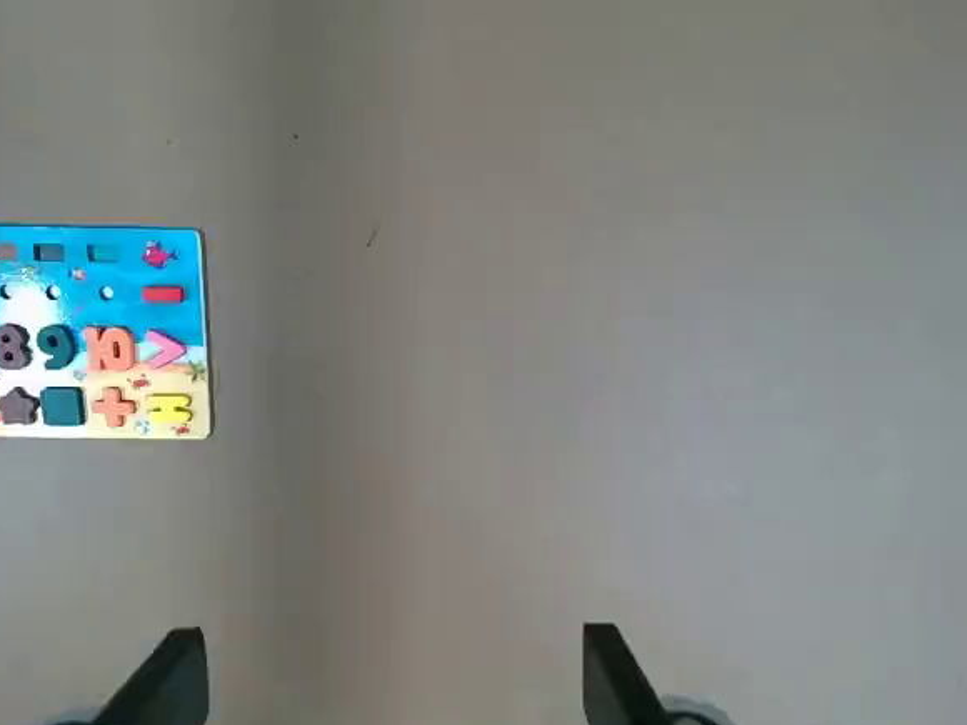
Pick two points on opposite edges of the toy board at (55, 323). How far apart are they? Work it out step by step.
True size ≈ 17.7 cm
Edge pixels: (53, 435), (57, 227)
Size in pixels = √((57 − 53)² + (435 − 227)²) = 208 px
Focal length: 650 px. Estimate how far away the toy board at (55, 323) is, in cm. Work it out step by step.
Depth = focal length × true size / size in pixels = 650 × 17.7 / 208 = 55.3 cm
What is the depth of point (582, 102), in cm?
50.6
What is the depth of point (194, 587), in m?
0.591
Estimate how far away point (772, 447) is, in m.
0.562
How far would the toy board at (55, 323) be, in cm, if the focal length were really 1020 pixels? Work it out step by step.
Depth = focal length × true size / size in pixels = 1020 × 17.7 / 208 = 86.8 cm
